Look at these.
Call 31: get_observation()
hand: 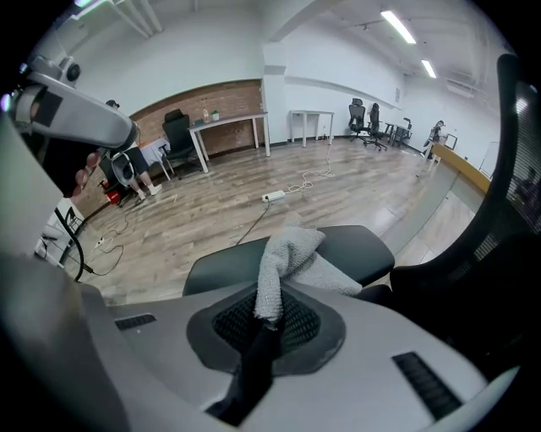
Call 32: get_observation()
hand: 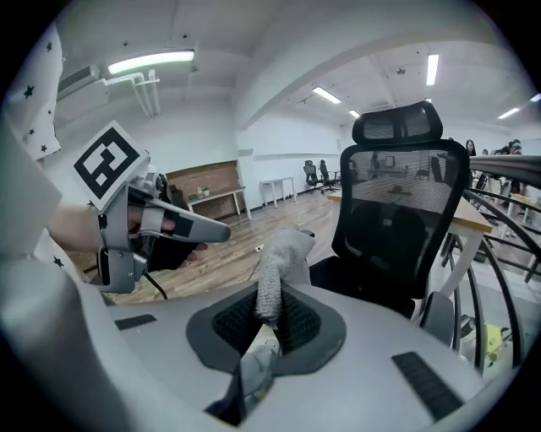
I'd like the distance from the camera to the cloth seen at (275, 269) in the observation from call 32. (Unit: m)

approximately 0.10 metres

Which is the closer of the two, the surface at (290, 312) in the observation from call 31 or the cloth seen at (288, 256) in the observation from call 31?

the surface at (290, 312) in the observation from call 31

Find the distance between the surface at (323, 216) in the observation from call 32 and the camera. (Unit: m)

approximately 2.30 metres

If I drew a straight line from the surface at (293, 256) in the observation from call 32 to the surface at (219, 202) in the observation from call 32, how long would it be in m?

approximately 3.19 metres

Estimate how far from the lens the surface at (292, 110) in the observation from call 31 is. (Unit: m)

approximately 2.19 metres

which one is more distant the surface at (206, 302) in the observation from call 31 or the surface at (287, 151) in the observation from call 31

the surface at (287, 151) in the observation from call 31

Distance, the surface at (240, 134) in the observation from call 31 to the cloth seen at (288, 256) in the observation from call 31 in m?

approximately 2.85 metres

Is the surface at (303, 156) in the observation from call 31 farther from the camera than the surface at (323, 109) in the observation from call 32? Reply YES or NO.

NO

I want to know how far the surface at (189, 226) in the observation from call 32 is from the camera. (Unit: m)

approximately 0.12 metres

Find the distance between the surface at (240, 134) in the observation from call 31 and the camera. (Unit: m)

approximately 2.28 metres

